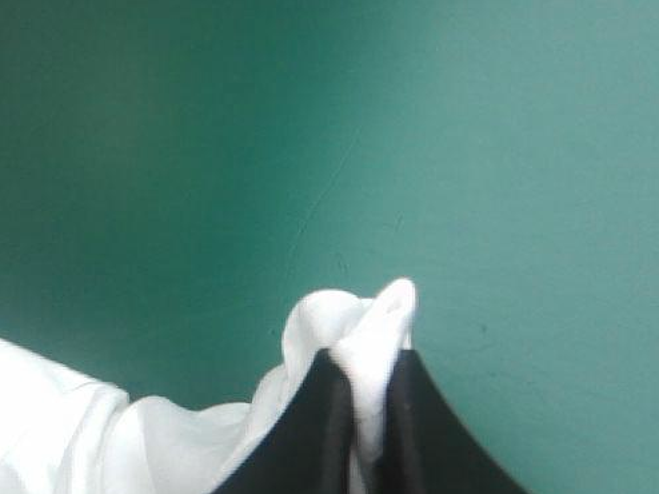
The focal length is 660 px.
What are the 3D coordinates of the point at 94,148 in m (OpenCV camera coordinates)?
(-0.133, -0.056, 0.381)

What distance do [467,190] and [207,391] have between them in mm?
162

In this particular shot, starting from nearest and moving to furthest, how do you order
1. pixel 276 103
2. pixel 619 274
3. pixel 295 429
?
pixel 295 429 < pixel 619 274 < pixel 276 103

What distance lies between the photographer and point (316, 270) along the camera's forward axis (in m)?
0.333

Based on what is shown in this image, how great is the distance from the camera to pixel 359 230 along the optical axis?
335mm

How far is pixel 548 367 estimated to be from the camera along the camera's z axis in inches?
11.70

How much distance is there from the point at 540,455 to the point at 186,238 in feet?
0.666

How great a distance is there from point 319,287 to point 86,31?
22.5 cm

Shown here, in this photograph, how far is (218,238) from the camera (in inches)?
13.73

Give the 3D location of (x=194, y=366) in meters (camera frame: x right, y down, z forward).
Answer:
(-0.066, 0.058, 0.329)

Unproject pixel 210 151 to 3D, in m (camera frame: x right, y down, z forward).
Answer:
(-0.066, -0.053, 0.367)

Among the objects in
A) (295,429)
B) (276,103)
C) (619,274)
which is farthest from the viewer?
(276,103)

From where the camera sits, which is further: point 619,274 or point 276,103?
point 276,103

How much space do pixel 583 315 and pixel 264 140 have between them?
188 millimetres

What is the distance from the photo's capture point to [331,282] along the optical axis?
33.0 centimetres

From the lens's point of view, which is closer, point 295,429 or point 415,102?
point 295,429

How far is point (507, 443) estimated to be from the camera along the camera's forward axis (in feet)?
0.954

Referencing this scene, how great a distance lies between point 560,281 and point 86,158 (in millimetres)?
266

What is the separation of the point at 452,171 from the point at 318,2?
5.36 inches

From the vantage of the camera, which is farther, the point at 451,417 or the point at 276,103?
the point at 276,103

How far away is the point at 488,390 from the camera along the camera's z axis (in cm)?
29.9

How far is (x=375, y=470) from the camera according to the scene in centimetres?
11.0

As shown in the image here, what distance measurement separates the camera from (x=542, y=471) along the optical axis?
285 mm
